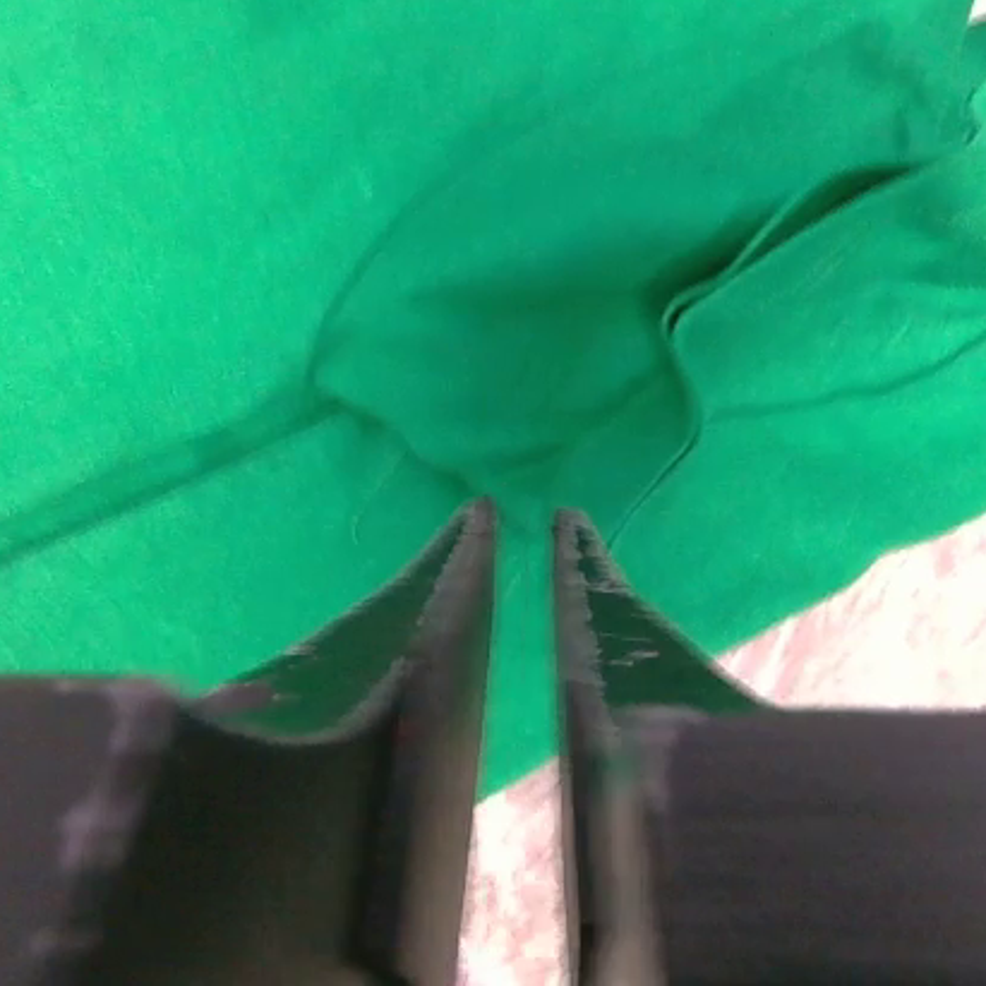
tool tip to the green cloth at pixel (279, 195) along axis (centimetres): 7
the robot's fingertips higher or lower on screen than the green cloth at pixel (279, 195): lower
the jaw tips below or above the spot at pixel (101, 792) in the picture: above
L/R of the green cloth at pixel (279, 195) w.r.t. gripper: left
